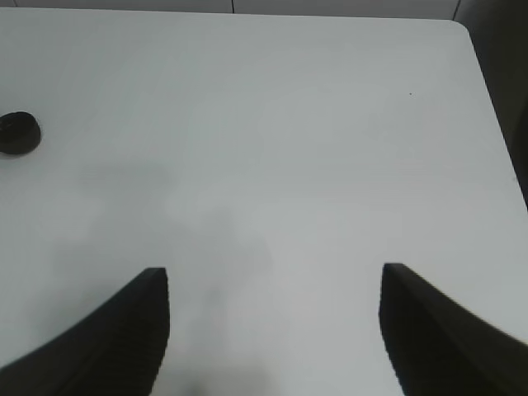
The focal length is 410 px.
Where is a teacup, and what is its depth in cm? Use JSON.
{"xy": [18, 133], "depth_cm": 42.7}
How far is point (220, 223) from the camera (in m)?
0.39
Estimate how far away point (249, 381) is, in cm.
31.4
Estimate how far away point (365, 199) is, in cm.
41.6
